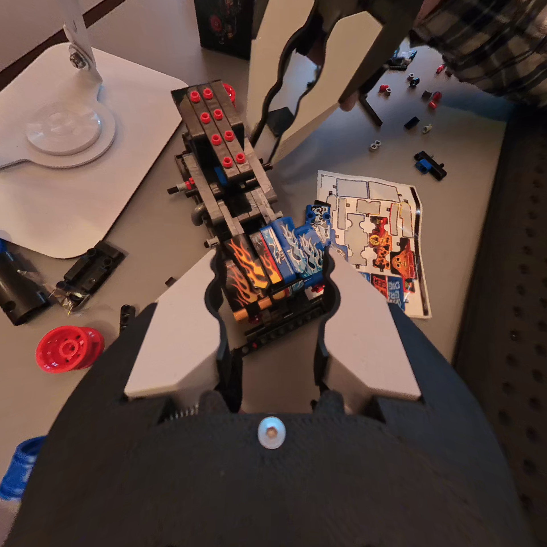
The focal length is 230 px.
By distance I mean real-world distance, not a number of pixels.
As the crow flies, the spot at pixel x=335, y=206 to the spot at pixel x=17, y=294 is 272 millimeters.
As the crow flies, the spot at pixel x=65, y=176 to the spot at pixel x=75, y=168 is 11 millimeters.
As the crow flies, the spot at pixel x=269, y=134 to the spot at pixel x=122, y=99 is 157 millimeters.
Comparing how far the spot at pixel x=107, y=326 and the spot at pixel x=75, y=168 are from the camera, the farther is the spot at pixel x=75, y=168.
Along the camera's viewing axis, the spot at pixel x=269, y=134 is 250 millimeters out.
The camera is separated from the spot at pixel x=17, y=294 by 169 millimeters.
